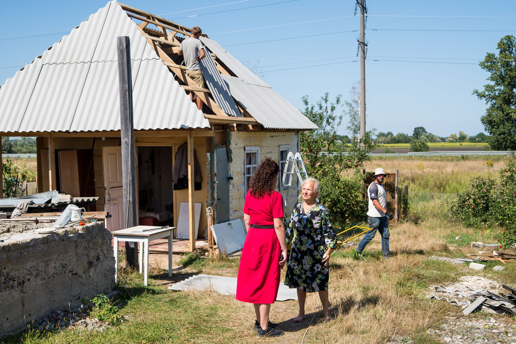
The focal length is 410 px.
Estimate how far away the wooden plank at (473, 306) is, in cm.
544.9
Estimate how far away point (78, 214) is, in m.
6.070
